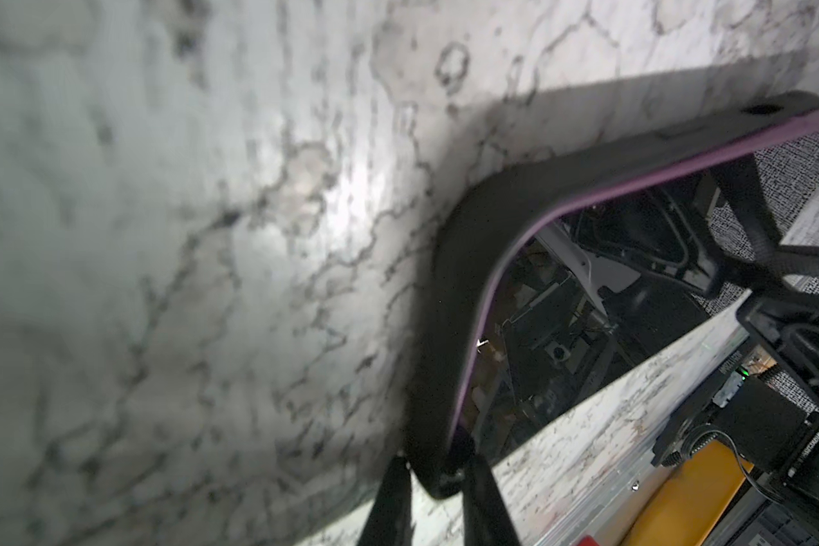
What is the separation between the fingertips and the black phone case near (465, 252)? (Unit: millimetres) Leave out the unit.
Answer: 58
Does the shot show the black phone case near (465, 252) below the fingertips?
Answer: no
